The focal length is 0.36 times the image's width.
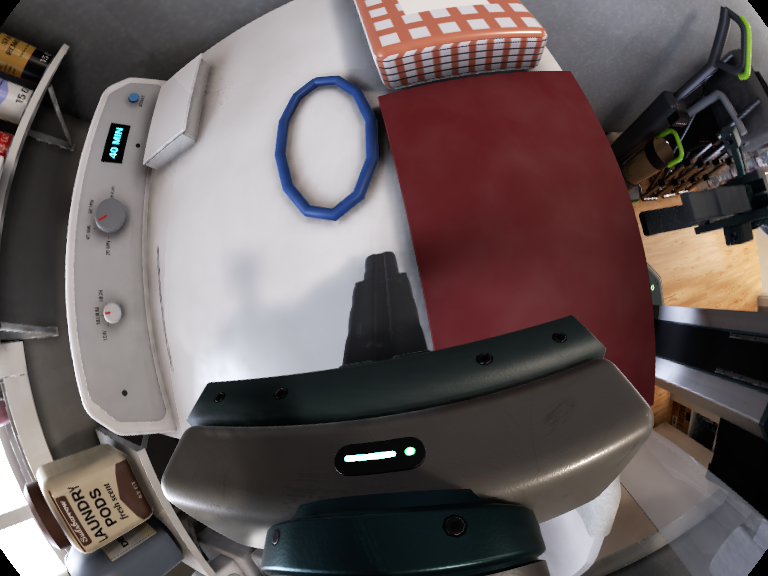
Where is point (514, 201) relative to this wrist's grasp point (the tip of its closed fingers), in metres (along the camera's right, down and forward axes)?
(0.100, -0.051, -0.018)

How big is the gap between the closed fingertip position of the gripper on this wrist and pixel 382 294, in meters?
0.068

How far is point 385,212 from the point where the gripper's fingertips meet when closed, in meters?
0.057

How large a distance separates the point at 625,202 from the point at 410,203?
0.619 feet

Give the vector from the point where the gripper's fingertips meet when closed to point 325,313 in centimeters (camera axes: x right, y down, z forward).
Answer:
(-5.1, 3.8, 3.8)

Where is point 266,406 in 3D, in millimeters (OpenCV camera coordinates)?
(-33, 34, 70)

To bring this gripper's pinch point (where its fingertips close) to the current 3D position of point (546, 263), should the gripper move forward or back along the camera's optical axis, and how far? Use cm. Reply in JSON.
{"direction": "back", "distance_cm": 2.3}

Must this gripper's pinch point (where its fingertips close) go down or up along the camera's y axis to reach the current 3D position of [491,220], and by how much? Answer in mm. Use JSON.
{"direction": "up", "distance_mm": 35}

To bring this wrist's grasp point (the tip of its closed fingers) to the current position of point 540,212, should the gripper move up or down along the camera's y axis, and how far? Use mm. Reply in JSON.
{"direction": "up", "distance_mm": 43}

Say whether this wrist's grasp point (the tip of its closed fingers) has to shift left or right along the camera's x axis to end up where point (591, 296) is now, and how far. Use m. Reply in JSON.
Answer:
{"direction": "right", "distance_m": 0.161}

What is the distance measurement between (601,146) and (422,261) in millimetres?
196

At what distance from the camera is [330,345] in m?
0.244

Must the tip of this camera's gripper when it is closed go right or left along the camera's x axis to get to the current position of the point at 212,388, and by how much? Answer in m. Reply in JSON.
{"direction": "left", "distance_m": 0.059}

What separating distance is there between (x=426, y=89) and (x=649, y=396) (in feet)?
1.130

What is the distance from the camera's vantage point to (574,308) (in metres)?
0.178

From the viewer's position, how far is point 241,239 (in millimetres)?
269

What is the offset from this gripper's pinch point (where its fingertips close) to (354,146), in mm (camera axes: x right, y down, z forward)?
(-27, -120, 34)

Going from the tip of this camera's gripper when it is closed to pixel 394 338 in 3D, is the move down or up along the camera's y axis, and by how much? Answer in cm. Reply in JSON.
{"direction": "down", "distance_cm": 3.4}

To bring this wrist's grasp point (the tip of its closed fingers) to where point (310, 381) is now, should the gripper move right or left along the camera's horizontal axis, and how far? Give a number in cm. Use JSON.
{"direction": "left", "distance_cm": 2.1}

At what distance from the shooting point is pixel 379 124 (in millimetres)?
237
